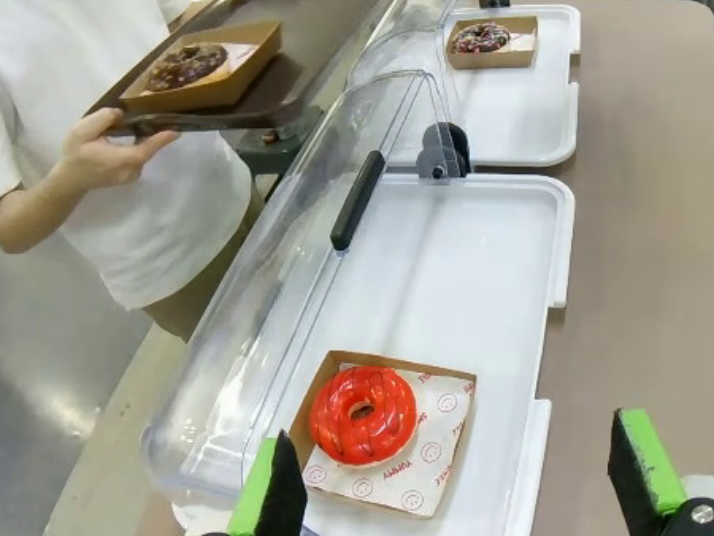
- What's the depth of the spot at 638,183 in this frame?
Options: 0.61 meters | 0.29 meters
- 0.61 meters
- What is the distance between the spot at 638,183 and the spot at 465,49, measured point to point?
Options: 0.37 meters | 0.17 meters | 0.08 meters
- 0.37 meters
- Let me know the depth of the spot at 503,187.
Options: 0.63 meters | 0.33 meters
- 0.63 meters
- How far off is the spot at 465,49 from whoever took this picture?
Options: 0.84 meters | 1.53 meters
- 0.84 meters
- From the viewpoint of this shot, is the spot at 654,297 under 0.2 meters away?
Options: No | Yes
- No
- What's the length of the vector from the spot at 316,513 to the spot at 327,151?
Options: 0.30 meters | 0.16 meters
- 0.30 meters
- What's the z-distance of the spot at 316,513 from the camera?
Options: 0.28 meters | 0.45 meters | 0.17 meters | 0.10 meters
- 0.45 meters
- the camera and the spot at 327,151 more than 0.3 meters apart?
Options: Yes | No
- Yes
